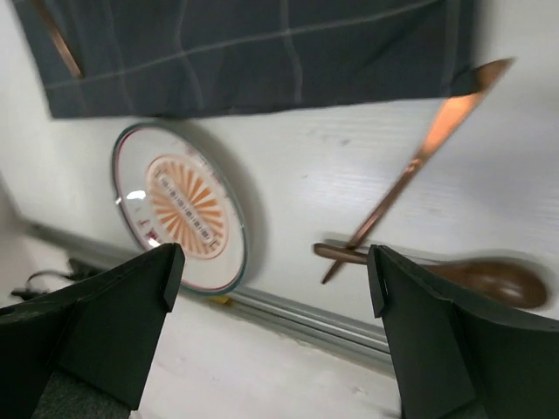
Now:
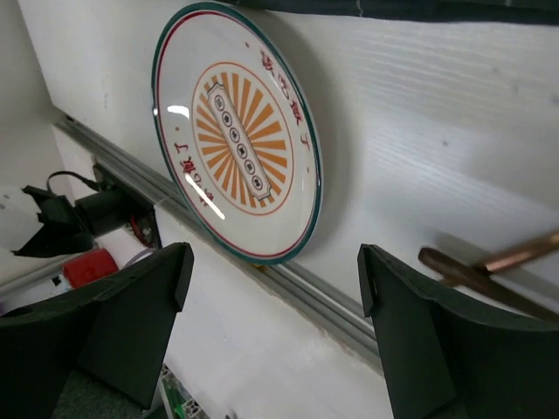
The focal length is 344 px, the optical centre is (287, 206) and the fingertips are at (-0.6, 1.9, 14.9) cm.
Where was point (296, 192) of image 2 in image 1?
[232, 233]
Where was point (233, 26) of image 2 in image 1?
[163, 133]
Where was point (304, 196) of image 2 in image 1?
[237, 235]
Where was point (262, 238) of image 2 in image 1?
[215, 275]
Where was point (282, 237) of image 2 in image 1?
[229, 270]
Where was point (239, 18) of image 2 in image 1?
[166, 129]
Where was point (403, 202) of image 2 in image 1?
[296, 220]
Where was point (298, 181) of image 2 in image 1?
[231, 224]
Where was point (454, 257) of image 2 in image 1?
[334, 245]
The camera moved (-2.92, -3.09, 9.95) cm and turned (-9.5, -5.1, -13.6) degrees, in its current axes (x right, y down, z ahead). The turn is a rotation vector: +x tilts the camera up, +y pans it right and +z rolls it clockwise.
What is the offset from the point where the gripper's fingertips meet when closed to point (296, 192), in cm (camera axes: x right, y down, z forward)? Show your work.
In image 1: (232, 233)
Lens distortion: small
Without the rotation = (232, 233) rotated by (9.5, 5.1, 13.6) degrees = (265, 166)
Shift in x = 265 − 296 = -31 px
Pixels from centre = 265 − 287 = -22 px
Depth = (focal length × move right − pixels from centre × move ahead) / shift = (344 × (-2.92) − (-22) × 9.95) / (-31) = (-1004.48 − (-218.9)) / (-31) = -785.58 / (-31) = 25.3 cm
Right of the camera = (x − centre x) × depth / focal length = (296 − 287) × 25.3 / 344 = 0.7 cm
Down from the camera = (y − centre y) × depth / focal length = (192 − 206) × 25.3 / 344 = -1.0 cm
From the fingertips = (right, down, depth) − fingertips = (0.7, -1.0, 25.3) − (-0.6, 1.9, 14.9) = (1.3, -2.9, 10.4) cm
Would closing now pinch that exact spot? no
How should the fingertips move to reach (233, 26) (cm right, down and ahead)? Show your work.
In image 1: (163, 133)
Lens distortion: small
Without the rotation = (163, 133) rotated by (9.5, 5.1, 13.6) degrees = (218, 49)
Shift in y = 49 − 26 = 23 px
Pixels from centre = 49 − 206 = -157 px
Depth = (focal length × move down − pixels from centre × move ahead) / shift = (344 × (-3.09) − (-157) × 9.95) / 23 = (-1062.96 − (-1562.15)) / 23 = 499.19 / 23 = 21.7 cm
Right of the camera = (x − centre x) × depth / focal length = (233 − 287) × 21.7 / 344 = -3.4 cm
Down from the camera = (y − centre y) × depth / focal length = (26 − 206) × 21.7 / 344 = -11.4 cm
From the fingertips = (right, down, depth) − fingertips = (-3.4, -11.4, 21.7) − (-0.6, 1.9, 14.9) = (-2.8, -13.3, 6.8) cm
Would closing now pinch that exact spot? no
